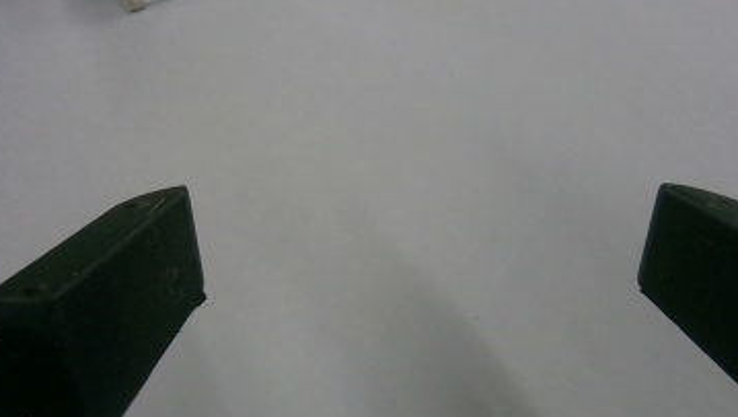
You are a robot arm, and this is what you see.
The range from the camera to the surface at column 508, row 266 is 16.6 cm.
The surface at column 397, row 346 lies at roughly 15.2 cm from the camera.
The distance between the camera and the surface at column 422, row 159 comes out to 19.9 cm.
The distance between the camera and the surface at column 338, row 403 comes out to 14.4 cm.
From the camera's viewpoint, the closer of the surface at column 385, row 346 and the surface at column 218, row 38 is the surface at column 385, row 346.
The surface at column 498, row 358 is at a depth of 14.7 cm.
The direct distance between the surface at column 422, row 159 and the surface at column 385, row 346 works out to 8.5 cm.
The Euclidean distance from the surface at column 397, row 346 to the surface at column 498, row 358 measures 3.4 cm.
